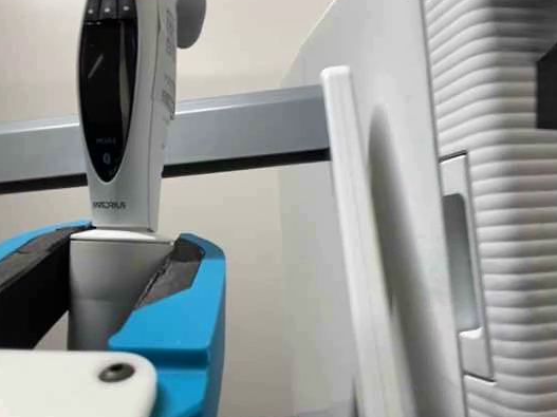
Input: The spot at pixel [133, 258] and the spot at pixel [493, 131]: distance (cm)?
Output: 18.3 cm.
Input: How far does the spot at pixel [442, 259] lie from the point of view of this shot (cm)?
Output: 25.5 cm.
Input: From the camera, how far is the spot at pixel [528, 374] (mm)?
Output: 215 mm.
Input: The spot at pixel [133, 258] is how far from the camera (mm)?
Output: 120 mm.
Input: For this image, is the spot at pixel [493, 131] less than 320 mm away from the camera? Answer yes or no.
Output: Yes.
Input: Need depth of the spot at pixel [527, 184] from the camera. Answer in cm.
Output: 22.3 cm.
